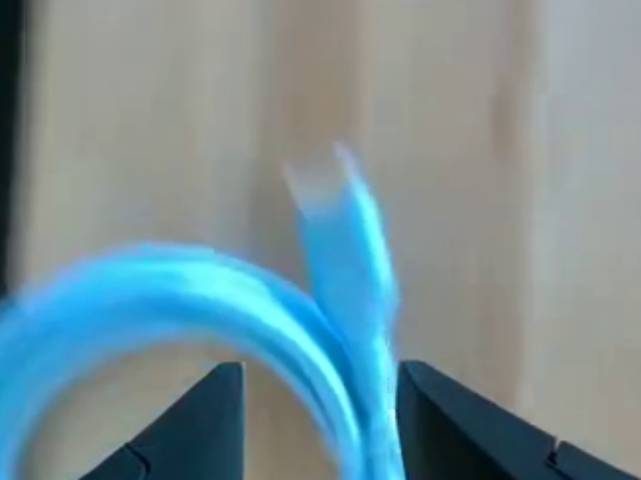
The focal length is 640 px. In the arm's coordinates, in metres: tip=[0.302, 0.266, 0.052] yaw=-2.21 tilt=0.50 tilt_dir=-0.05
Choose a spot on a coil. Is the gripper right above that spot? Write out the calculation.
Coil: at (362, 429)
Spot straight below the gripper: (374, 376)
Gap right in the image ~ -0.002 m
Gap up in the image ~ -0.012 m
Image right, in the arm's axes = (cos(yaw), sin(yaw)) = (cos(-2.21), sin(-2.21)) = (-0.597, -0.803)
Image up, in the arm's axes = (-sin(yaw), cos(yaw)) = (0.803, -0.597)
Move = gap right * image right + gap up * image up = -0.002 * (-0.597, -0.803) + (-0.012) * (0.803, -0.597) = (-0.008, 0.009) m
Target = tip + move = (0.302, 0.266) + (-0.008, 0.009) = (0.294, 0.275) m
Distance to move = sqrt((-0.008)**2 + 0.009**2) = 0.012 m
Lined up (within 0.02 m)? 0.012 < 0.02, so yes
